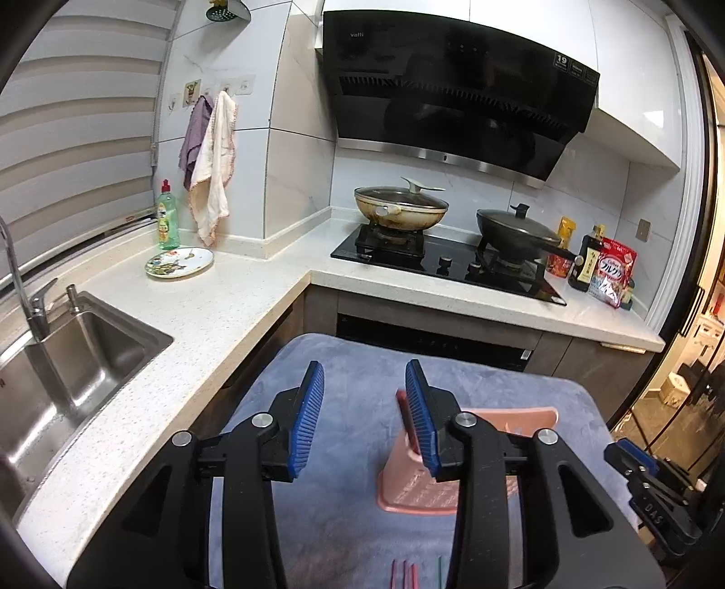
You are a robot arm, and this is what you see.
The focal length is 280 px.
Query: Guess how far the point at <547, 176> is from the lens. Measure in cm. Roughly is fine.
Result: about 89 cm
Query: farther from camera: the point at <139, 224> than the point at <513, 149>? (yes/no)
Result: no
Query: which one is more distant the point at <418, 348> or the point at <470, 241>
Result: the point at <470, 241>
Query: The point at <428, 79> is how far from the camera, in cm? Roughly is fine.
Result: about 66 cm
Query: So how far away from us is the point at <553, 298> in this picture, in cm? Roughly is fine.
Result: about 73 cm
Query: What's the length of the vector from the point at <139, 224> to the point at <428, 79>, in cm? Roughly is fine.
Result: about 104 cm
